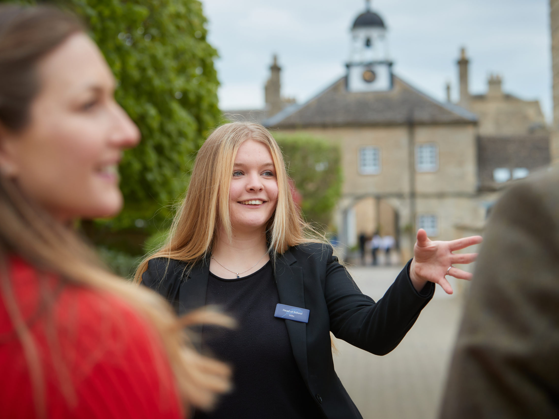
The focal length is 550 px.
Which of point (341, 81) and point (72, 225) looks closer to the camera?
point (72, 225)

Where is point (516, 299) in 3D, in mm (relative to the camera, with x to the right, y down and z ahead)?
(440, 166, 1024)

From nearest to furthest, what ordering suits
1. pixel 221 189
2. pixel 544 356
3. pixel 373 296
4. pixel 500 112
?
pixel 544 356
pixel 221 189
pixel 373 296
pixel 500 112

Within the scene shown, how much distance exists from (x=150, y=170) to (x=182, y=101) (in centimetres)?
150

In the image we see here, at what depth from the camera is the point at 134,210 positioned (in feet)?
35.4

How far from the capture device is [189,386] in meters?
1.13

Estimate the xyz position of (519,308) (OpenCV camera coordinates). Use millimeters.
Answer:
(445, 183, 1021)

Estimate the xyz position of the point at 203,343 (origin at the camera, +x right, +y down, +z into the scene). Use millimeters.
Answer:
(-350, 613, 2536)

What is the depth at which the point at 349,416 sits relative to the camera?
2441mm

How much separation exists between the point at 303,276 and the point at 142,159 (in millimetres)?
6365

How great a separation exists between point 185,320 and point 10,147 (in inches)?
18.8

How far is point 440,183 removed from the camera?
1230 inches

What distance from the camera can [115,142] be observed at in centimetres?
113

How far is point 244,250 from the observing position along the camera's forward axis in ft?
9.47

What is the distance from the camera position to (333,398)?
2.46 metres

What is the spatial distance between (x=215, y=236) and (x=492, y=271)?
202cm

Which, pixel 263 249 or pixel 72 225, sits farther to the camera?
pixel 263 249

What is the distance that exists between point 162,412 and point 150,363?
0.31ft

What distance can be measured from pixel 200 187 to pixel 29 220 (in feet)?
6.05

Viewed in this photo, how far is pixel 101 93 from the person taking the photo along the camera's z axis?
112 cm

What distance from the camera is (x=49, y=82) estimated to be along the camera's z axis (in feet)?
3.45

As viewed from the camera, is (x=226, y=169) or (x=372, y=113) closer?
(x=226, y=169)

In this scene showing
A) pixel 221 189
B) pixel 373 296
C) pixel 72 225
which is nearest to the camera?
pixel 72 225
